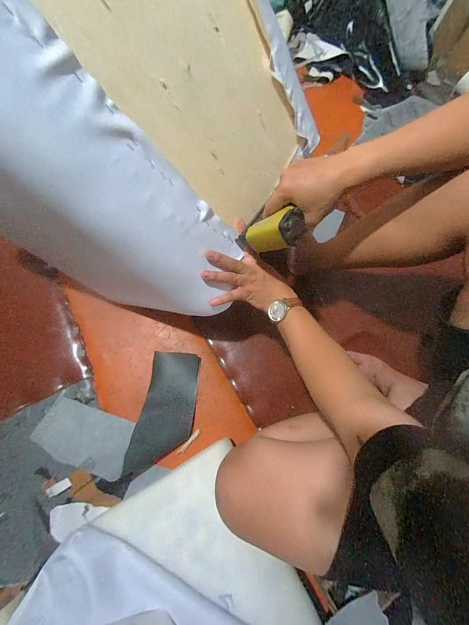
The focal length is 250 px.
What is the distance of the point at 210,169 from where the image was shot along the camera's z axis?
1.364ft

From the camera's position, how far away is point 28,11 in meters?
0.24

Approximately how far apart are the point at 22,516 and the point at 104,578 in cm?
26.1

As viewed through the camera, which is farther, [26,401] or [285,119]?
[26,401]

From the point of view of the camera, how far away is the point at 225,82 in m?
0.41

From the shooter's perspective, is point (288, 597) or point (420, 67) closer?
point (288, 597)

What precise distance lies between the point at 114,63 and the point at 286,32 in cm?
105.6

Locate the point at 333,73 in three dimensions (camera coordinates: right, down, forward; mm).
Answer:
(354, -856, 898)

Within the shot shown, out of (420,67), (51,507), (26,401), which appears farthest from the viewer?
(420,67)

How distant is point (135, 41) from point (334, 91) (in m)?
0.86

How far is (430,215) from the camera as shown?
355 mm

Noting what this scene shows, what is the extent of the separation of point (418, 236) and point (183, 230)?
35.7 centimetres

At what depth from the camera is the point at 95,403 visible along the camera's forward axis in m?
0.57

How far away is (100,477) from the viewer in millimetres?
507

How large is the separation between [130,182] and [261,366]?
1.522 ft

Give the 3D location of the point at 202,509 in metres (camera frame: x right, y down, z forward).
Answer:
(-0.056, 0.351, 0.446)

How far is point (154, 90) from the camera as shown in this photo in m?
0.34

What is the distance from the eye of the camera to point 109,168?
31.8 centimetres

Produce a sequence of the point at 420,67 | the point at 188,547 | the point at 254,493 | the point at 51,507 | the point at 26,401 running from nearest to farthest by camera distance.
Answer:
the point at 254,493 < the point at 188,547 < the point at 51,507 < the point at 26,401 < the point at 420,67

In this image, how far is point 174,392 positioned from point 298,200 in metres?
0.47

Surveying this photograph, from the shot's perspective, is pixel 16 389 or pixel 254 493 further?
pixel 16 389

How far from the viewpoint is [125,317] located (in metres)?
0.63

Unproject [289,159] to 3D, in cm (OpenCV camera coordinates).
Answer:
(12.0, -33.2, 54.4)
